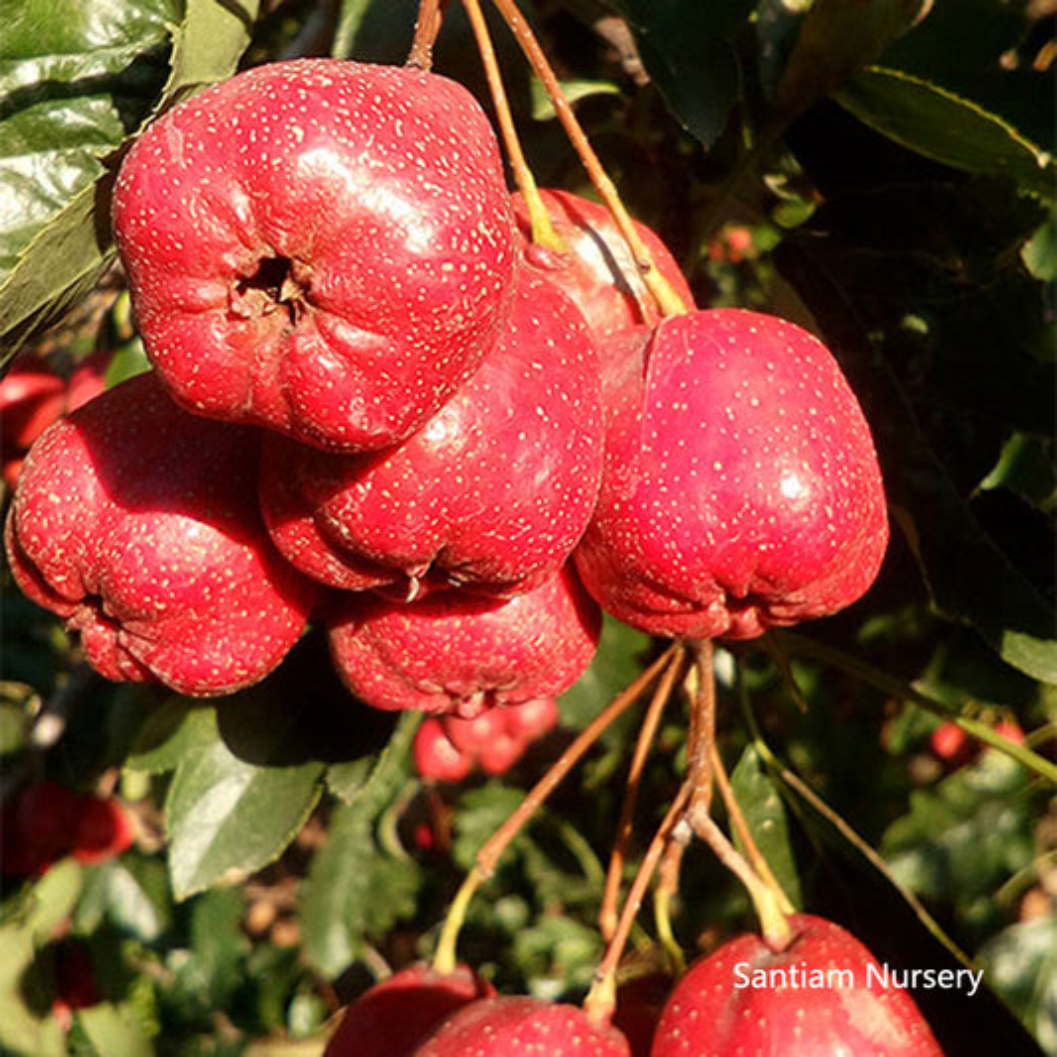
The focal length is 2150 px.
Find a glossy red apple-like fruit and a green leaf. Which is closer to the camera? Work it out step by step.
Glossy red apple-like fruit: pixel (320, 246), depth ≈ 13.6 cm
Green leaf: pixel (946, 127), depth ≈ 17.4 cm
Compare the depths: 13.6 < 17.4
Closer: glossy red apple-like fruit
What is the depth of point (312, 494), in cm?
14.8
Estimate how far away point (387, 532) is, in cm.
14.8
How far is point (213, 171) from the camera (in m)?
0.135
